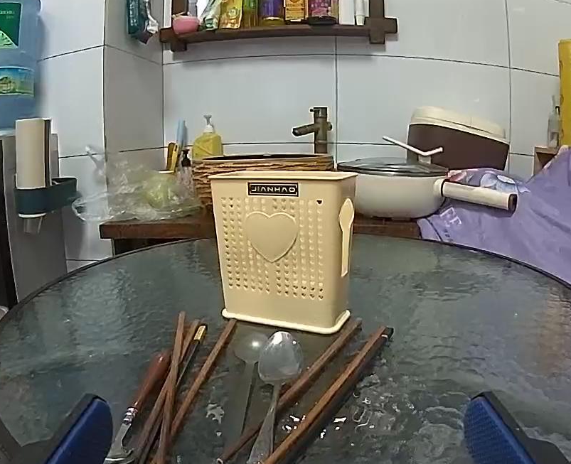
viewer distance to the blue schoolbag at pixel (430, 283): No blue schoolbag visible
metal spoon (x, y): (276, 377)
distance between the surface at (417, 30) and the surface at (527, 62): 0.404 m
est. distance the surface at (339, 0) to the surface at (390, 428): 1.288 m
